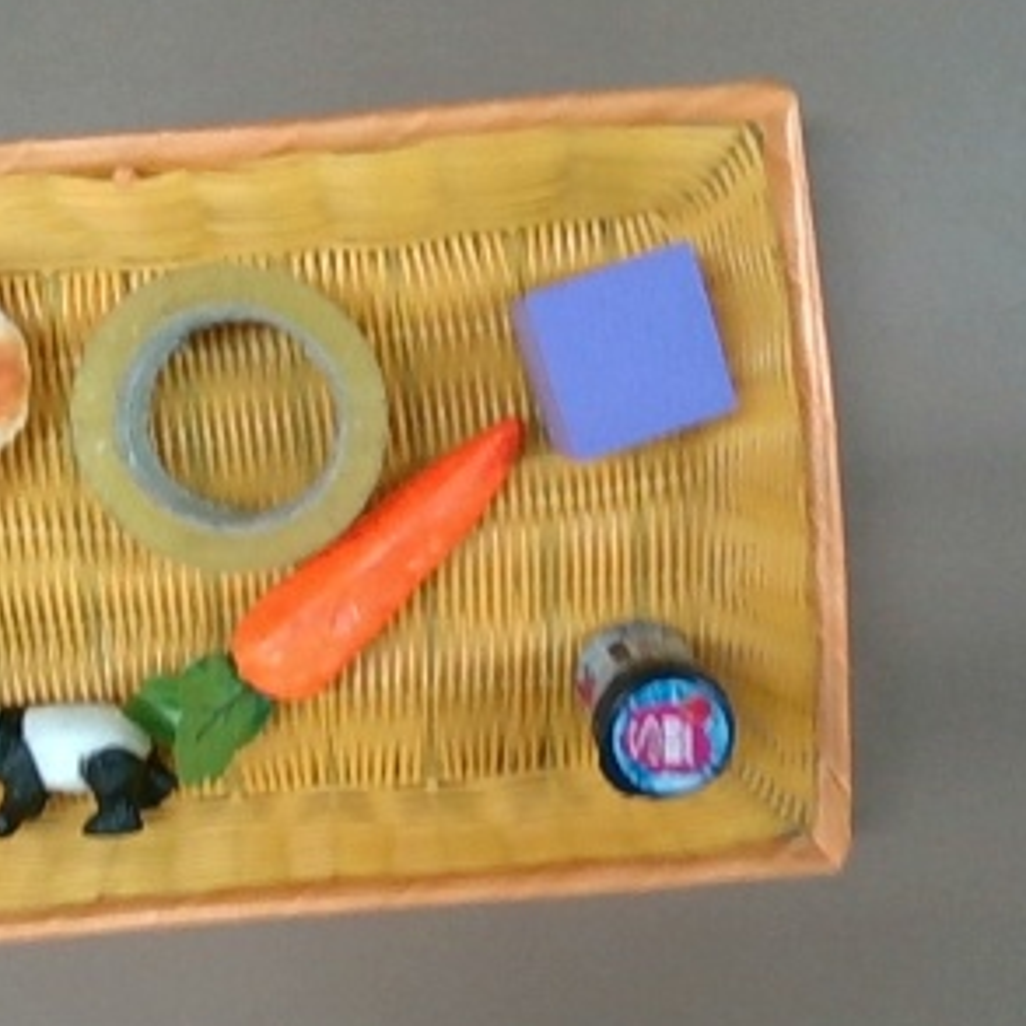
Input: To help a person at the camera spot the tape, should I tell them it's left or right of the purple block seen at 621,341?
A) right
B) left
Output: B)
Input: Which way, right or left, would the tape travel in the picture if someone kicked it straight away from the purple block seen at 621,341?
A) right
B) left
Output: B)
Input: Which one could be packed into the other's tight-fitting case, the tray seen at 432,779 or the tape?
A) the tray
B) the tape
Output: B)
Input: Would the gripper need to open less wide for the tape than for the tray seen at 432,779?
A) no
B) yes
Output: B)
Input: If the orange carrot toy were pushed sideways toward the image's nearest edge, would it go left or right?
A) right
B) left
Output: B)
